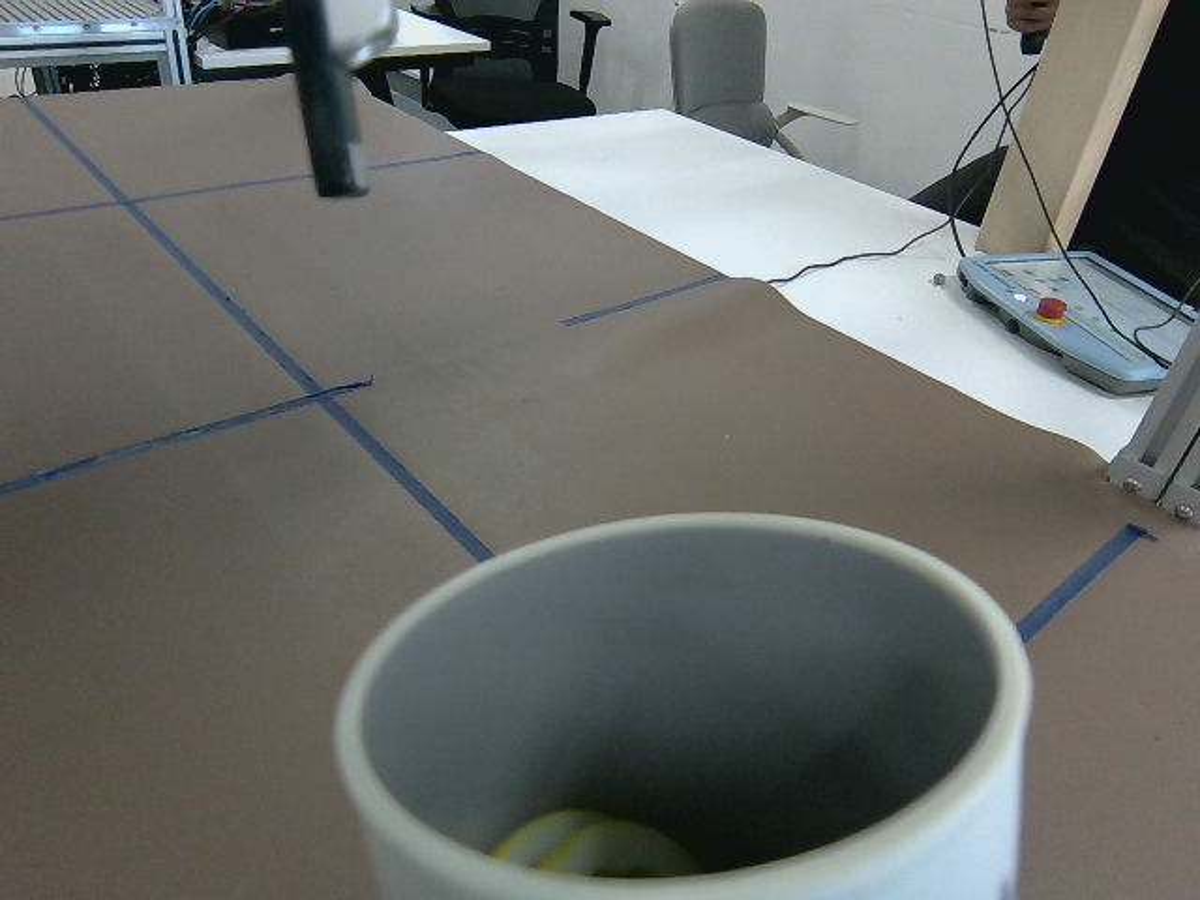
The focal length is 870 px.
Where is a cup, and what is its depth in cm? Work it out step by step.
Pixel: (794, 694)
Endpoints: (340, 706), (1028, 706)
Span in pixels = 1028 - 340 = 688 px
Real span ~ 9.9 cm
Depth = focal length * real span / span in pixels = 870 * 9.9 / 688 = 12.5 cm
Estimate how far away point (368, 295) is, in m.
0.706
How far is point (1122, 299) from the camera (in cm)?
103.0
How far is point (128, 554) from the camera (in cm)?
44.2
